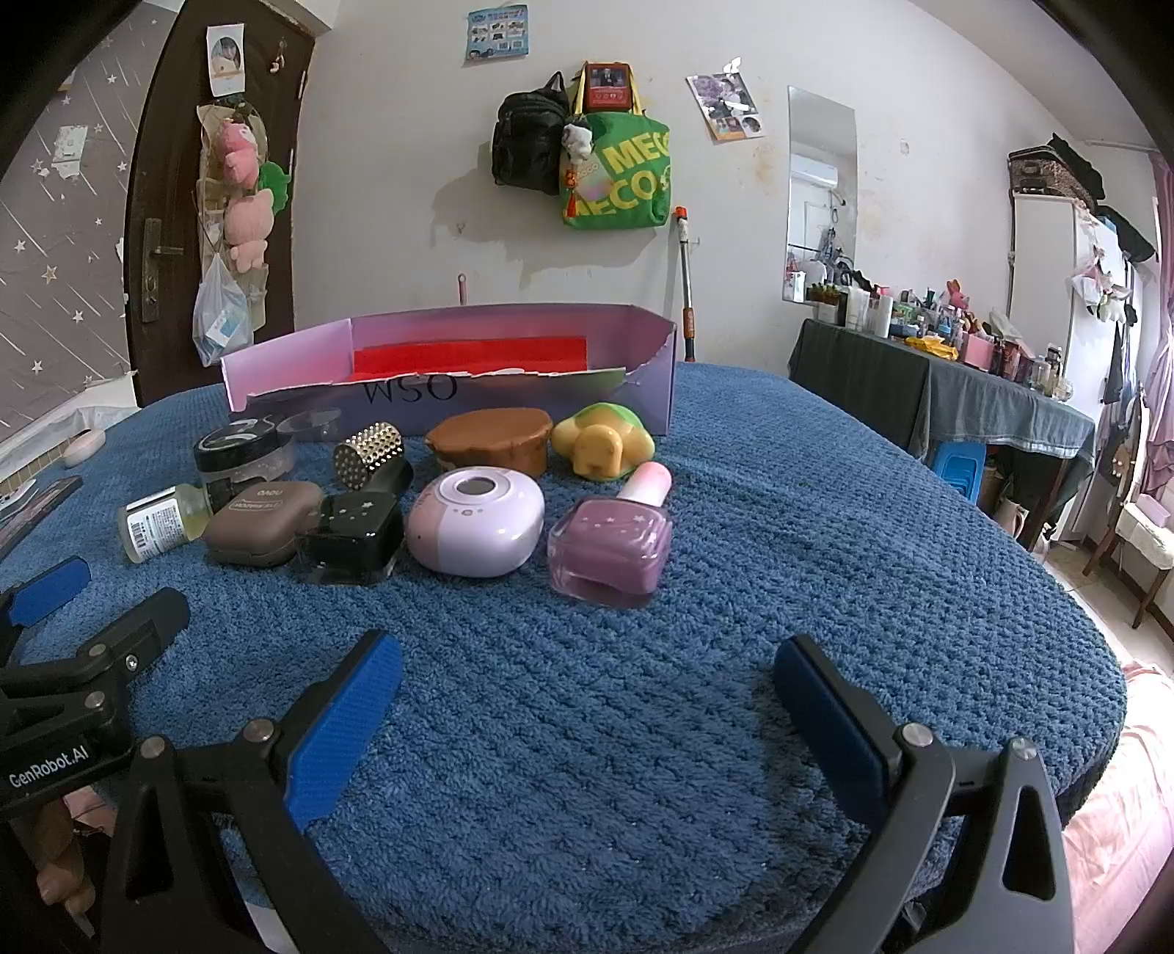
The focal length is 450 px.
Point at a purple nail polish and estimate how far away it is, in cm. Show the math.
Pixel: (609, 544)
Opposite edges: (563, 517), (670, 543)
Apparent size = √((670 − 563)² + (543 − 517)²) = 110 px
Physical size ≈ 3.5 cm
Depth = focal length × physical size / apparent size = 450 × 3.5 / 110 = 14.3 cm
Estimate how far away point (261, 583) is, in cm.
13.3
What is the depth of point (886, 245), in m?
1.22
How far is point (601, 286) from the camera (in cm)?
132.4
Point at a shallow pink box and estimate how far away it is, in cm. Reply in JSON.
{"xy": [299, 372], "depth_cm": 33.2}
